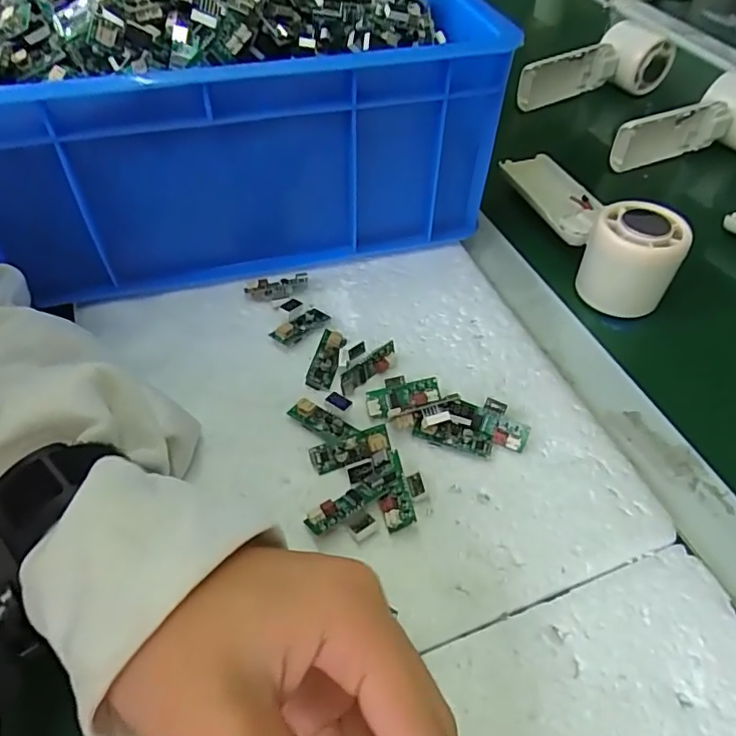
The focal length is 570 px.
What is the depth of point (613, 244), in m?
0.374
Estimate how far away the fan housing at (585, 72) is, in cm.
55.9
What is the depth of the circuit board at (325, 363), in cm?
31.3
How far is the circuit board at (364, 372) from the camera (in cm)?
30.6
